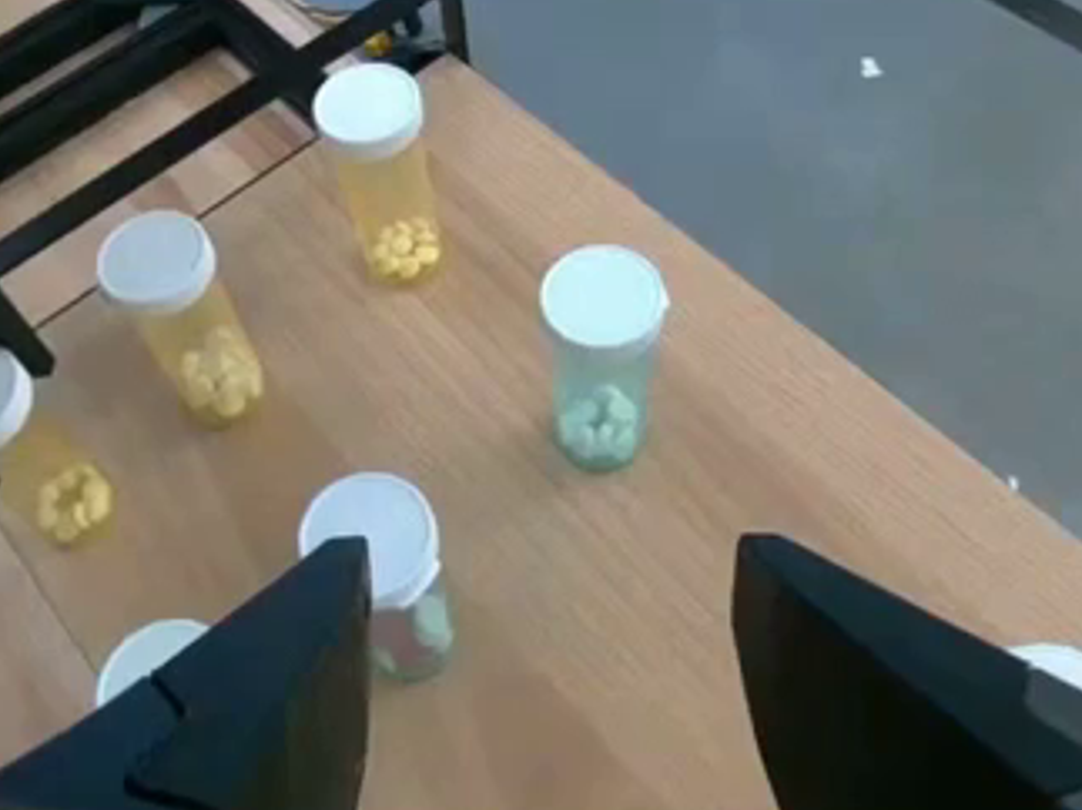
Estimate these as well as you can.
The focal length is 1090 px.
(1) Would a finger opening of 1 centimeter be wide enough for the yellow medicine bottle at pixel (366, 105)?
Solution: no
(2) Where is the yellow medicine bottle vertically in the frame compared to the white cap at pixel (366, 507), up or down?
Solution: up
